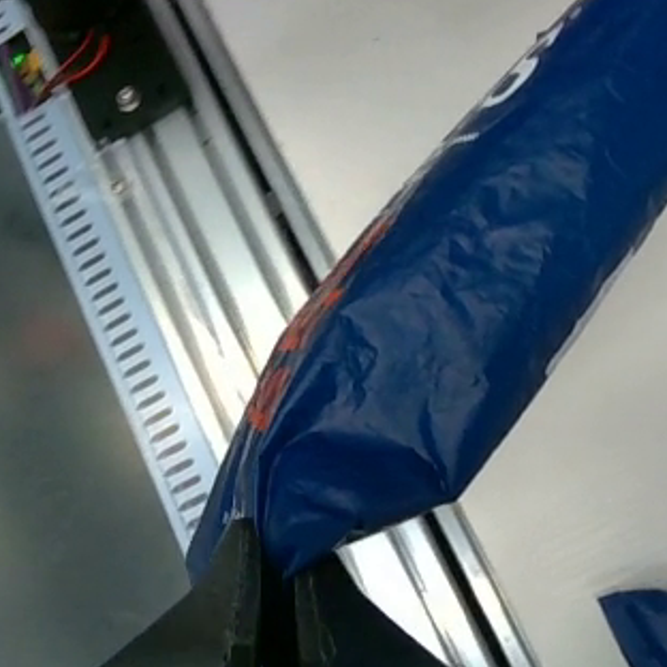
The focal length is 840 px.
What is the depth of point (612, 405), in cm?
42.6
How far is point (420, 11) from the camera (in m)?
0.480
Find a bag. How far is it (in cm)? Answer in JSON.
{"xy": [428, 338], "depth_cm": 12.7}
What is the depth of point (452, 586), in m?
0.437
